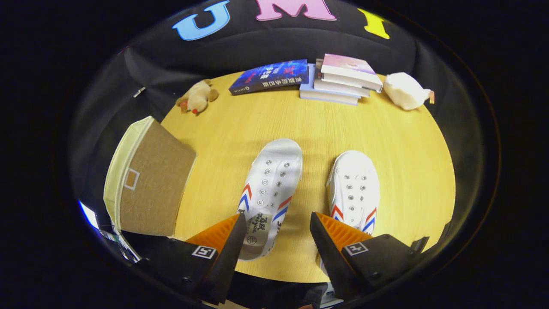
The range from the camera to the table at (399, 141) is 0.242 metres.
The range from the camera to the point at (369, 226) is 0.143 metres.
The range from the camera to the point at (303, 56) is 0.456 metres.
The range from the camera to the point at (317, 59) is 0.388 metres.
